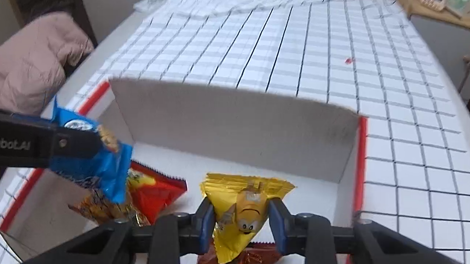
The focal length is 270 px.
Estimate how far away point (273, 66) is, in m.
0.46
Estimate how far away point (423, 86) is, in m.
0.40
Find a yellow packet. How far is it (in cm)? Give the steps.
Location: (237, 198)
Endpoints: (203, 181), (260, 228)
Size in the image = √((260 - 203)² + (228 - 181)²) = 74 px
Actual size ≈ 3.9 cm
Depth = focal length · actual size / size in the image = 270 · 3.9 / 74 = 14.2 cm
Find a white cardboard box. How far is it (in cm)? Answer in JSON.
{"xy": [185, 130], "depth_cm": 30.8}
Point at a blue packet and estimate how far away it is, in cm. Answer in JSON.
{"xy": [103, 171], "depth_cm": 17.6}
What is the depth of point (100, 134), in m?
0.17
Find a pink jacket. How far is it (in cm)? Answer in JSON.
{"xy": [22, 74], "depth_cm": 71.4}
